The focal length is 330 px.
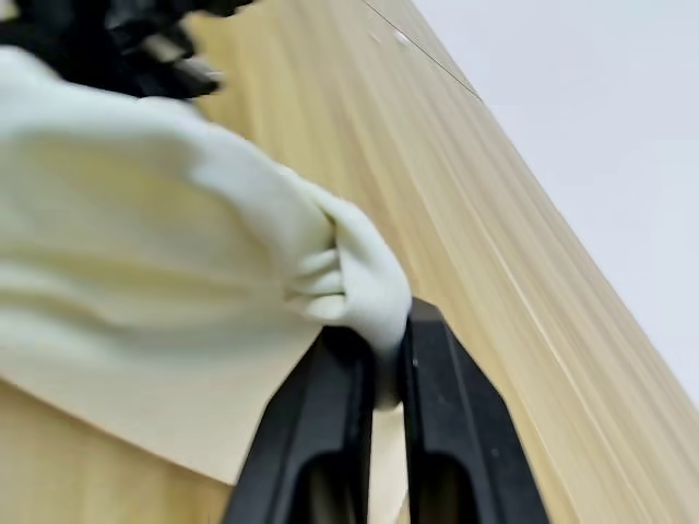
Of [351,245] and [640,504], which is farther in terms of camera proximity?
[640,504]

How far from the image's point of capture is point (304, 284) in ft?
0.235

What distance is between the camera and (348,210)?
0.236 feet

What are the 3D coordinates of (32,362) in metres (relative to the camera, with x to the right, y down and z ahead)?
(-0.123, 0.031, 0.125)

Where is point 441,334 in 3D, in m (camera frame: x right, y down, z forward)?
(0.017, 0.011, 0.067)

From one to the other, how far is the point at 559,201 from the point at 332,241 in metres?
0.713

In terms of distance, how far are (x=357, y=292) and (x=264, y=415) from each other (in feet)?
0.093

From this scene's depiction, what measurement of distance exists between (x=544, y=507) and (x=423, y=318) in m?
0.036

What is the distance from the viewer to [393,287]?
0.225 feet

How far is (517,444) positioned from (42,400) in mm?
184

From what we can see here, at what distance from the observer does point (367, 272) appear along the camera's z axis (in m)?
0.068

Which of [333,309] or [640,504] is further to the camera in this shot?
[640,504]

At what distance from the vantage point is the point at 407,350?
0.066m

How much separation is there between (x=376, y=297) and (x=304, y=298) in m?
0.016

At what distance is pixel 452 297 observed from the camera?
343mm

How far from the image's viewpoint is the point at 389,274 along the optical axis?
70mm

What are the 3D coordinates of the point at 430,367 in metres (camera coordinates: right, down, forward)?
(0.014, 0.016, 0.062)

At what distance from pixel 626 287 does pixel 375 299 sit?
0.679m

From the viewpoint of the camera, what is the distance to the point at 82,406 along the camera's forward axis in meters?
0.134

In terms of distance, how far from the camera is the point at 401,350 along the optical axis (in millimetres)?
69
